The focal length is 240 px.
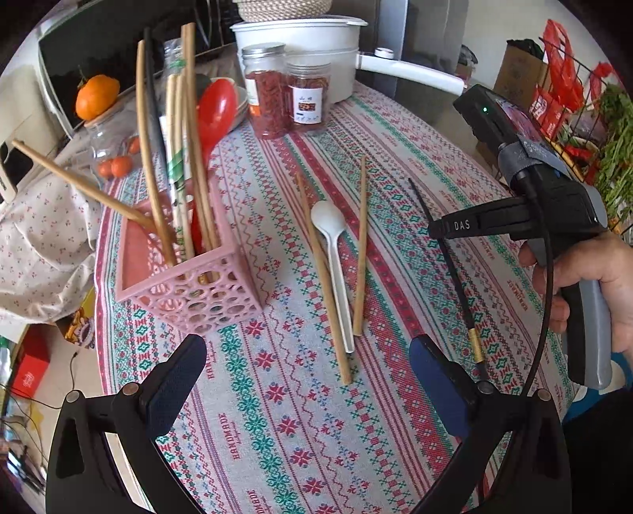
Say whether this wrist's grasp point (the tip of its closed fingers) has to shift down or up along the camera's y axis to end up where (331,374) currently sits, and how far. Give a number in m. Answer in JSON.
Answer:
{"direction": "down", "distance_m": 0.048}

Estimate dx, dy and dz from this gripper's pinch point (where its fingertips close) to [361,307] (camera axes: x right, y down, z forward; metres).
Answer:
(0.043, -0.001, 0.064)

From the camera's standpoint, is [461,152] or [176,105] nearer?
[176,105]

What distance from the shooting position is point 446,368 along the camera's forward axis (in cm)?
7.5

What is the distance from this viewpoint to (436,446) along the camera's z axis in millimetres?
136

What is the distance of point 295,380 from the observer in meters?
0.17

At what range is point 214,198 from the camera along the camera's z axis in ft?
0.44

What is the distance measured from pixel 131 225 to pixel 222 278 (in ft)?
0.27

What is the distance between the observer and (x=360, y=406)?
0.529ft

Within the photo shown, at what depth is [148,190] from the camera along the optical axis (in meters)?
0.13

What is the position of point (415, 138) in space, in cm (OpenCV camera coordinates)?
(17.6, -21.3, 33.3)

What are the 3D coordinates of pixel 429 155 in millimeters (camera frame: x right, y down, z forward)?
(182, -169, 307)

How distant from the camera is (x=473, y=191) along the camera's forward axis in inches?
10.69

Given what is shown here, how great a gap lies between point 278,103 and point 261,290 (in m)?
0.26

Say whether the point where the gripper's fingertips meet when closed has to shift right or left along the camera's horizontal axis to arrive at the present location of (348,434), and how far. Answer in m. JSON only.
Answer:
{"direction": "right", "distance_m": 0.030}

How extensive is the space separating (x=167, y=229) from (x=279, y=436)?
17.2 cm

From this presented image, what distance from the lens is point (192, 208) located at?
0.15 meters

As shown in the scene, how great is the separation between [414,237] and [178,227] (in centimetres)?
21.7

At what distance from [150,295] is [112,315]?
6.06 inches

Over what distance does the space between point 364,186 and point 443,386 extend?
0.24 meters

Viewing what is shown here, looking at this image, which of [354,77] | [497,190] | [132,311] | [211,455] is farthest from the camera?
[354,77]

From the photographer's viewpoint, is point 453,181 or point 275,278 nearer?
point 275,278

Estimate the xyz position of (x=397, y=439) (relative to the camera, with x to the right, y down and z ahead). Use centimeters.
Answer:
(6.8, 13.4, 14.5)

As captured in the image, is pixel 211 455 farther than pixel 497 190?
No

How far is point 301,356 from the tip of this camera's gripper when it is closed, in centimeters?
6.4

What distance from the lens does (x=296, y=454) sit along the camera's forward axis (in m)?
0.14

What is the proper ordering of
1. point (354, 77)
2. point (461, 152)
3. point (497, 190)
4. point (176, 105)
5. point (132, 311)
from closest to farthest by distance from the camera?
1. point (176, 105)
2. point (132, 311)
3. point (497, 190)
4. point (461, 152)
5. point (354, 77)
